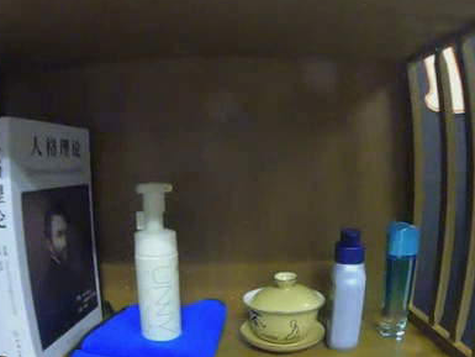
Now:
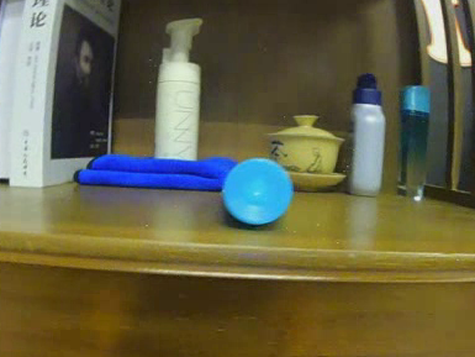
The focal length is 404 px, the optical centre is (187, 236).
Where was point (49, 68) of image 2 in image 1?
[22, 270]
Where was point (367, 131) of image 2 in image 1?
[346, 294]
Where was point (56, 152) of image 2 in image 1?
[46, 342]
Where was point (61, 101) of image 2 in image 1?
[41, 294]
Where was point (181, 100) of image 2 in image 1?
[160, 276]
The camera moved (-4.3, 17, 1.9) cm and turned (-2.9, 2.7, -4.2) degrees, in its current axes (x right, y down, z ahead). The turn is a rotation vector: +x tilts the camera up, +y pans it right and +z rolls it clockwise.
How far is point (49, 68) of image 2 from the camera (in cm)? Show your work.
Match in image 1: (22, 270)
Lens distortion: too large to triangulate
Depth ≈ 30.2 cm
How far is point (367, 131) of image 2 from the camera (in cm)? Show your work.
Match in image 1: (346, 294)
Lens distortion: too large to triangulate
Depth ≈ 34.9 cm
